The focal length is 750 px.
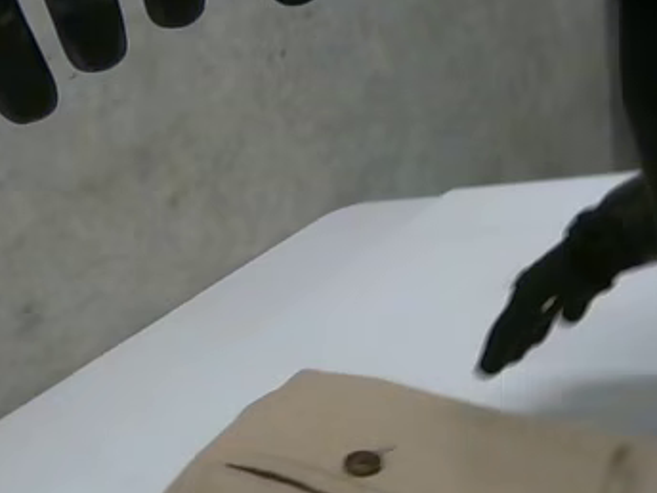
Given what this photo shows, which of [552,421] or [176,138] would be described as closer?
[552,421]

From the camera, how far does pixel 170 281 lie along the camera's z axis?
82.1cm

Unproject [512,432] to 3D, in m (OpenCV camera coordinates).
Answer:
(0.090, 0.091, 0.362)

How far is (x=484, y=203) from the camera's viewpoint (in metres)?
0.790

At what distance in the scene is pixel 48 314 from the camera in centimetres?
71.8

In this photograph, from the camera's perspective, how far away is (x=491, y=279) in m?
0.598

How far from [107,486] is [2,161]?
1.154 feet

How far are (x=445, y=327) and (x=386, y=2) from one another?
68.8 cm

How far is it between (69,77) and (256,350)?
0.341 metres

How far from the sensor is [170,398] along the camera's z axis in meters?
0.588

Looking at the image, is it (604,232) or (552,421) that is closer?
(604,232)

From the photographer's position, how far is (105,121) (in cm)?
77.0

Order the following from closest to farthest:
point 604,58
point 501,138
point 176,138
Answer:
point 176,138, point 501,138, point 604,58

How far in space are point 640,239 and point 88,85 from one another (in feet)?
1.993

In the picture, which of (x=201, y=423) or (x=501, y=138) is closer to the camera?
(x=201, y=423)

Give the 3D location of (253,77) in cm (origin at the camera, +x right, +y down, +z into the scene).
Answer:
(-9.1, -20.2, 91.5)

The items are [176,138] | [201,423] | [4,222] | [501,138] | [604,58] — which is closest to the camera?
[201,423]

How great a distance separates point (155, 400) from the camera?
593 mm

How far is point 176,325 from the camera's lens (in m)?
0.763

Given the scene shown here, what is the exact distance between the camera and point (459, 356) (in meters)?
0.496

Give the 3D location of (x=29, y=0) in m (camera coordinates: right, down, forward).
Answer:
(-0.283, -0.231, 0.714)

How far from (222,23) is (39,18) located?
0.227m

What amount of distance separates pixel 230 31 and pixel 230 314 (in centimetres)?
35.4
